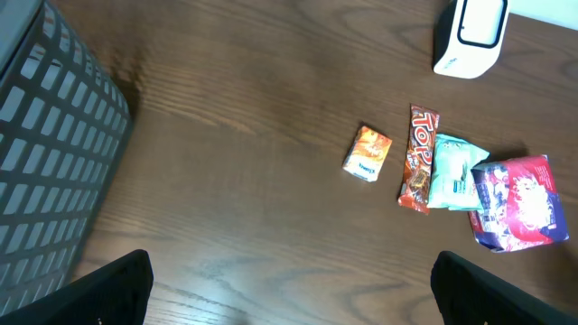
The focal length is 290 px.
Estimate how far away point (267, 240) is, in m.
0.450
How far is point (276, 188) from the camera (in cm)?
46.4
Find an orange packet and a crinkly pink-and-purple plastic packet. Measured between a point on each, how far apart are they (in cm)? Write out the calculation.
Orange packet: pixel (368, 153), depth ≈ 45.9 cm
Crinkly pink-and-purple plastic packet: pixel (518, 222), depth ≈ 42.1 cm
Offset across the image ≈ 23.4 cm
Depth offset = 45.9 - 42.1 = 3.8 cm
Distance = √(offset across the image² + depth offset²) = √(23.4² + 3.8²) = 23.7 cm
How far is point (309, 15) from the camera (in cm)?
51.9
